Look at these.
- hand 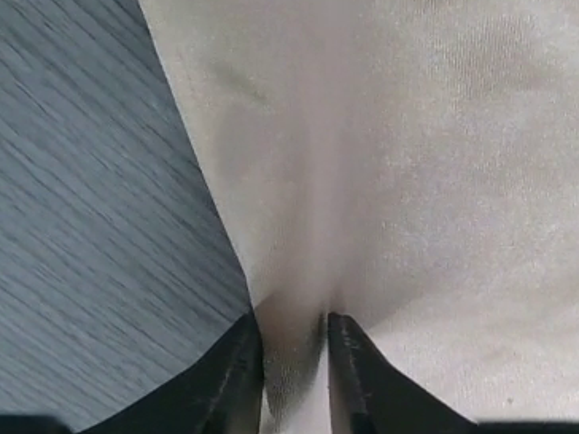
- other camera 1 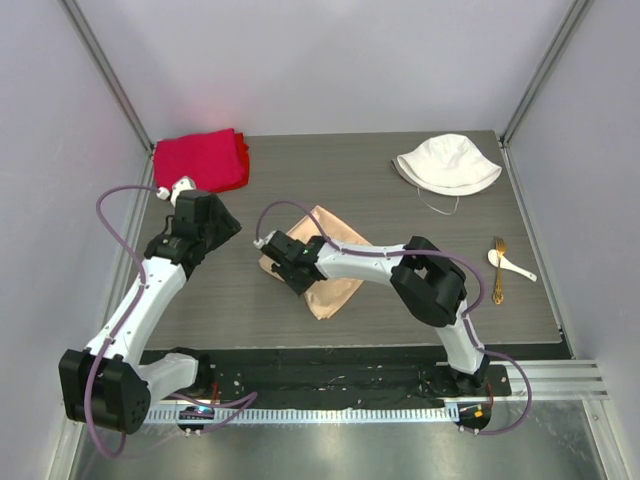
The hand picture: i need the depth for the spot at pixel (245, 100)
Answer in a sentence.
The spot at pixel (245, 100) is at a depth of 12.7 centimetres.
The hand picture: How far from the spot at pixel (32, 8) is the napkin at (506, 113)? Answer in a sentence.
As the crow flies, the napkin at (506, 113) to the spot at pixel (32, 8) is 9.6 centimetres.
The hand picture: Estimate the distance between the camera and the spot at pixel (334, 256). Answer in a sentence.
The spot at pixel (334, 256) has a depth from the camera of 14.1 centimetres.
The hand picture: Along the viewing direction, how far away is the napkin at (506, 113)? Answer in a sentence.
The napkin at (506, 113) sits 13.0 centimetres from the camera.
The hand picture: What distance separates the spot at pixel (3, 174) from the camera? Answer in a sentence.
The spot at pixel (3, 174) lies at roughly 13.3 centimetres from the camera.
